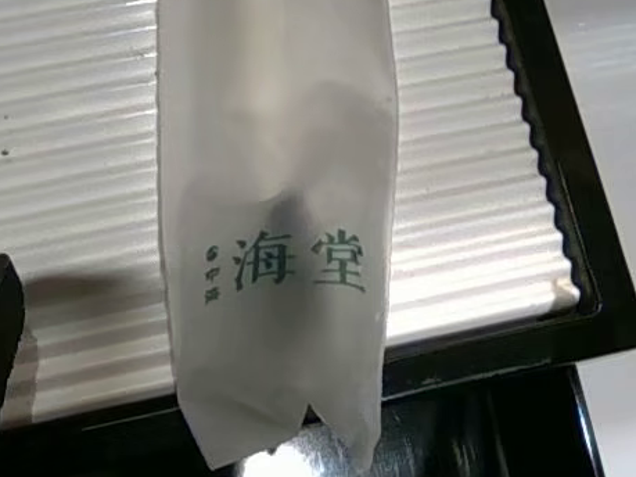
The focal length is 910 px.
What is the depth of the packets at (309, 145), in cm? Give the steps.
Physical size ≈ 3.8 cm
Edge pixels: (158, 147), (397, 145)
Apparent size = √((397 - 158)² + (147 - 145)²) = 239 px
Depth = focal length · physical size / apparent size = 910 · 3.8 / 239 = 14.5 cm
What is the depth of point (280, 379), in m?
0.122
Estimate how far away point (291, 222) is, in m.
0.127
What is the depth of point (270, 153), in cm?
13.7
